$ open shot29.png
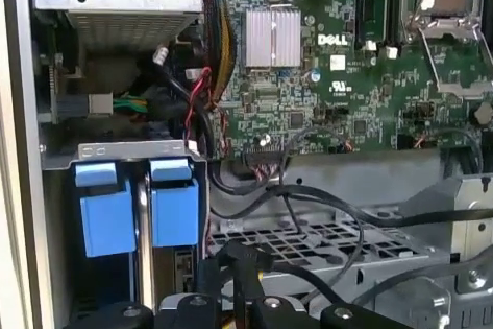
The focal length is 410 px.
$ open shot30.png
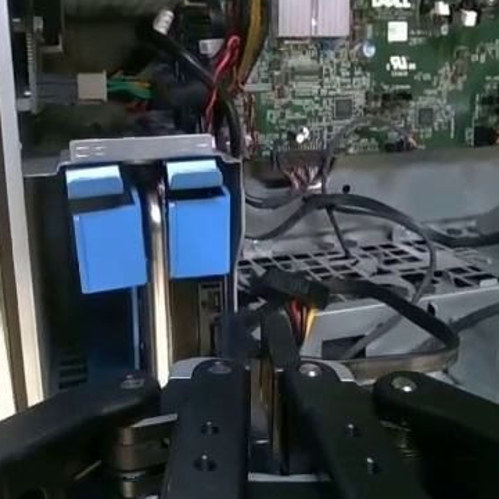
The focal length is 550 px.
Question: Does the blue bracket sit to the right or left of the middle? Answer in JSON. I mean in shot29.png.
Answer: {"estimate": "left"}

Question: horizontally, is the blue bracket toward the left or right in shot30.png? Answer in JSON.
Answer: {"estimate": "left"}

